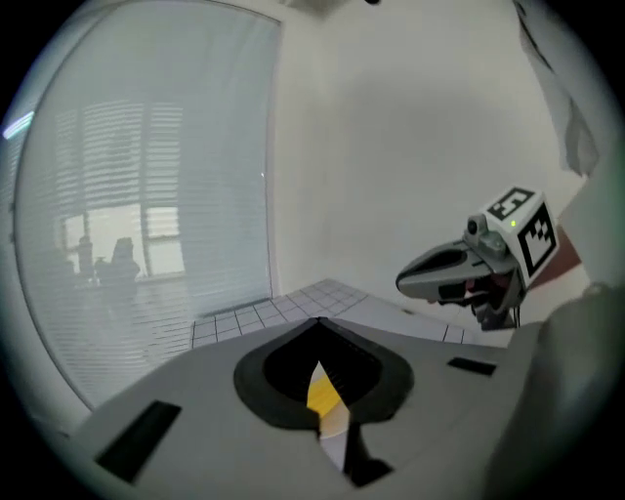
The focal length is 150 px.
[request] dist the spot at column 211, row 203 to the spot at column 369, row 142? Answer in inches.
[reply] 23.0 in.
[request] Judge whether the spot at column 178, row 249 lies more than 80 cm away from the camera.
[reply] No.
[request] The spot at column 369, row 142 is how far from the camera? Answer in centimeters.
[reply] 46.2 cm.
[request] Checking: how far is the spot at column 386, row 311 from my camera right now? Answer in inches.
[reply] 17.0 in.
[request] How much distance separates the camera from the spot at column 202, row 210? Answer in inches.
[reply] 14.4 in.
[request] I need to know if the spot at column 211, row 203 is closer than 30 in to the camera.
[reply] Yes.
